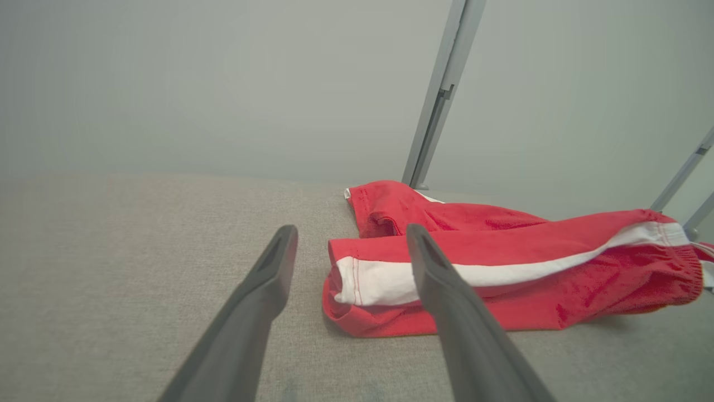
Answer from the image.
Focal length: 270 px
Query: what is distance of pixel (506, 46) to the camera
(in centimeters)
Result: 59.8
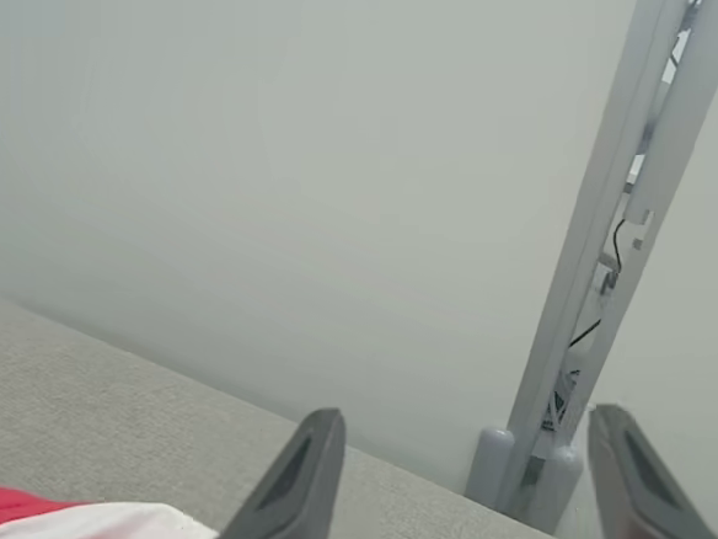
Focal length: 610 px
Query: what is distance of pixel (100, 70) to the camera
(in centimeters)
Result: 66.8
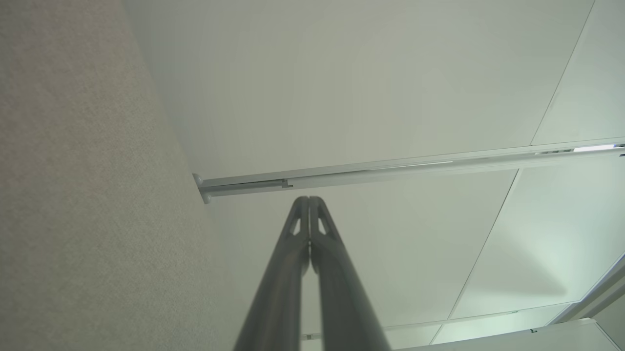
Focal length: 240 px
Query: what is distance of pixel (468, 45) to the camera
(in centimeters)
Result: 51.3
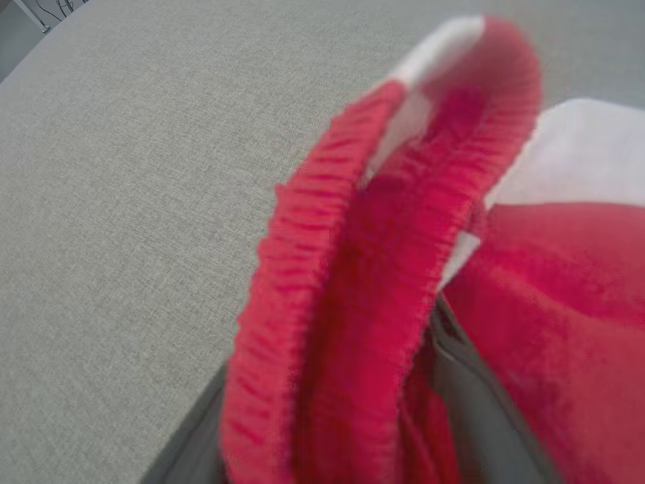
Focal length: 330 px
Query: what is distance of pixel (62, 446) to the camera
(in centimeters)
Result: 16.1
